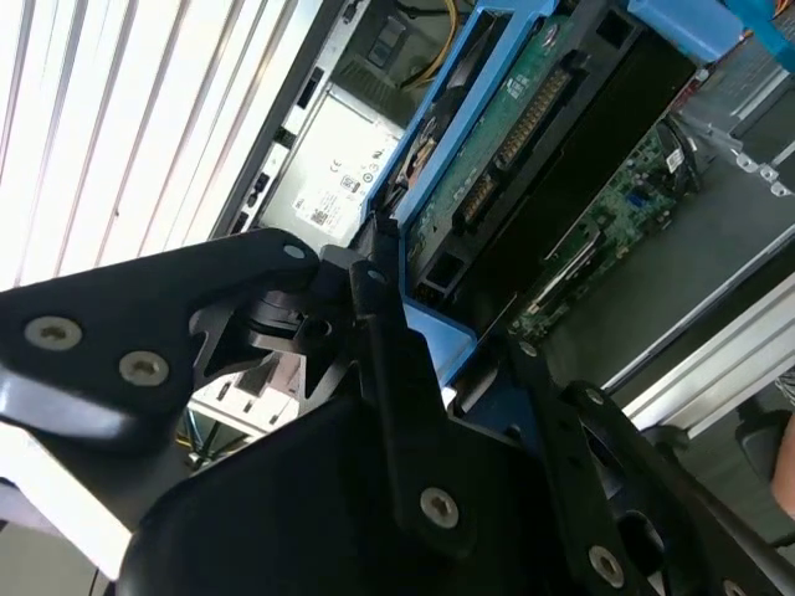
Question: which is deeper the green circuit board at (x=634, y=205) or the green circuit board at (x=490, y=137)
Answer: The green circuit board at (x=634, y=205) is farther.

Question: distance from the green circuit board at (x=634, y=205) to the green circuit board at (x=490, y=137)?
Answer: Best guess: 0.42m.

